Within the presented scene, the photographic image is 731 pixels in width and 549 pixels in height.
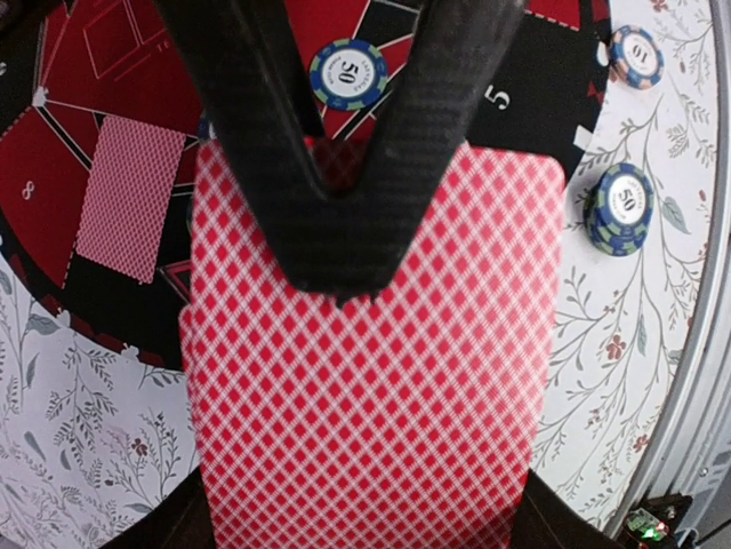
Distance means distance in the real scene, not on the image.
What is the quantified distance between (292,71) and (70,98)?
22.3 cm

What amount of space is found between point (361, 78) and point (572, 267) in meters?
0.15

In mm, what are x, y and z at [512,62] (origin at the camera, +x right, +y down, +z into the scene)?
(80, -111, 179)

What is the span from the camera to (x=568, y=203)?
192 millimetres

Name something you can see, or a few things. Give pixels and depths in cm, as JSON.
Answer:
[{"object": "red-and-black mat", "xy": [69, 69], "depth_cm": 18.2}, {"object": "floral tablecloth", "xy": [69, 459], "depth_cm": 23.3}]

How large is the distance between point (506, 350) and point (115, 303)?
227mm

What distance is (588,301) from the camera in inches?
7.91

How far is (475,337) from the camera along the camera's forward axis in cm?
6.2

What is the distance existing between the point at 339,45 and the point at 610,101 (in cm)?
15.7

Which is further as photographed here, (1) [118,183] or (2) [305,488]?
(1) [118,183]

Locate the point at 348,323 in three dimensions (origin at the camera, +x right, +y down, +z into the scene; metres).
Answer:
(-0.002, 0.009, 0.062)

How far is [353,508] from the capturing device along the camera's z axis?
6.4 cm

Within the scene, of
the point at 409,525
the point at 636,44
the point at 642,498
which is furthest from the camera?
the point at 642,498

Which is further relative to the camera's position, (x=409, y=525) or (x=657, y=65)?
(x=657, y=65)

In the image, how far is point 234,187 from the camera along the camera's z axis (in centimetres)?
5.8

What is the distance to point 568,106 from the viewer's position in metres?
0.18

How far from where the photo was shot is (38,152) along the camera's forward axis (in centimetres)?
19.1

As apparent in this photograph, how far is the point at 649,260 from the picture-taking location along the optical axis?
196 mm
